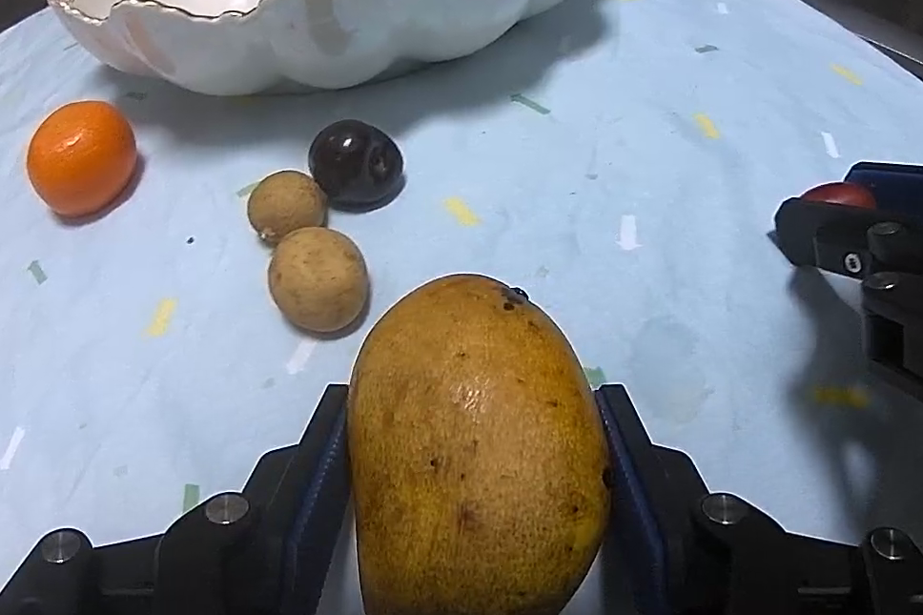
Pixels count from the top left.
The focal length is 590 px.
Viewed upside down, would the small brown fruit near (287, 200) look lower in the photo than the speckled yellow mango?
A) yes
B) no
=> A) yes
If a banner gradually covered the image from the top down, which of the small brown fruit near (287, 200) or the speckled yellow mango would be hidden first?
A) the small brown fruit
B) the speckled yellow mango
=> A) the small brown fruit
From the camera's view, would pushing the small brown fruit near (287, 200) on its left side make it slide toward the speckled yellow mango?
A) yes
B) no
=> A) yes
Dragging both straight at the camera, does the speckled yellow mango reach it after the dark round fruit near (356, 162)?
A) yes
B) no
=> B) no
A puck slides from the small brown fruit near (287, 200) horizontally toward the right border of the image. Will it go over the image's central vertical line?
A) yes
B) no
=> A) yes
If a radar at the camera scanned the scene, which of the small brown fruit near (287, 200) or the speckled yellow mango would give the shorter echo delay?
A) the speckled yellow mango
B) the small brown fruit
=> A) the speckled yellow mango
